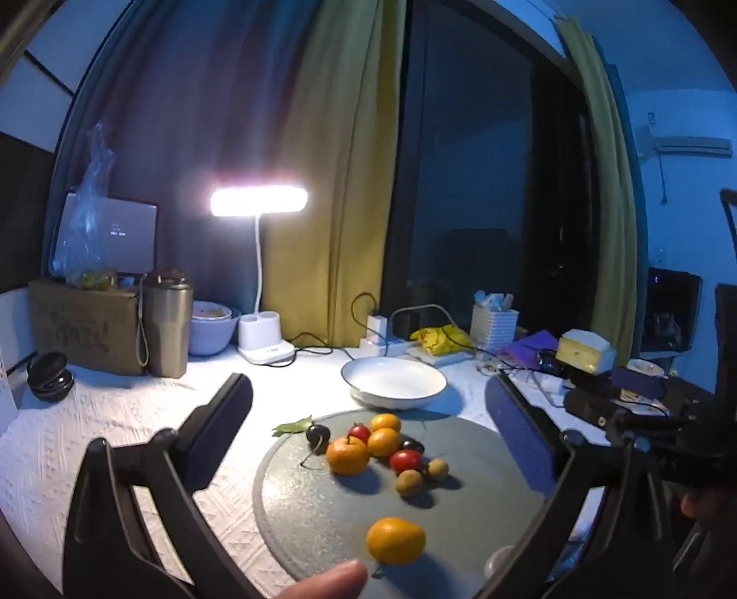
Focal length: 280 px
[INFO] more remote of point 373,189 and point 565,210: point 565,210
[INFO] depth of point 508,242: 95.2 cm
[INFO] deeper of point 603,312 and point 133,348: point 603,312
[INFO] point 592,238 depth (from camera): 87.4 cm
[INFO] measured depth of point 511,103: 86.4 cm
